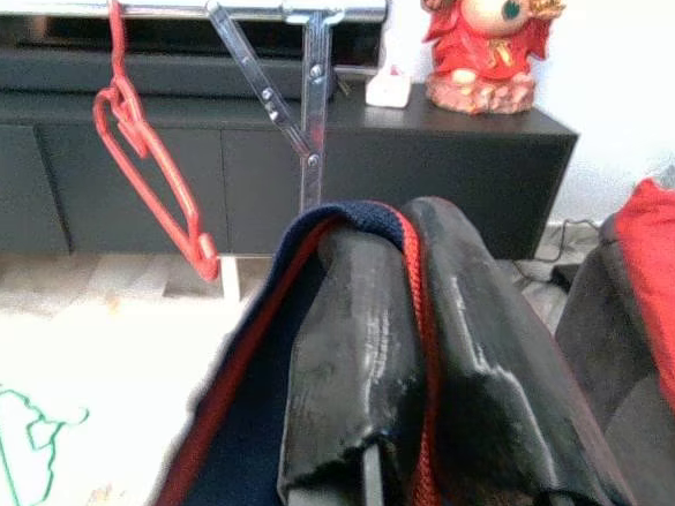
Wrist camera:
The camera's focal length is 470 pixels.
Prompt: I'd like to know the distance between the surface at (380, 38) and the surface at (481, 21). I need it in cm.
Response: 23.4 centimetres.

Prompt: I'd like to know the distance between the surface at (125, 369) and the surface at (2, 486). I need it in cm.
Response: 29.8 centimetres.

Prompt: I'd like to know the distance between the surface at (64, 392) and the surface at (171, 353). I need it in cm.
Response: 23.3 centimetres.

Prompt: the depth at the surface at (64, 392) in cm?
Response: 99.9 centimetres.

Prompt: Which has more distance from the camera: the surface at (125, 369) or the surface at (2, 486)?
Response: The surface at (125, 369).

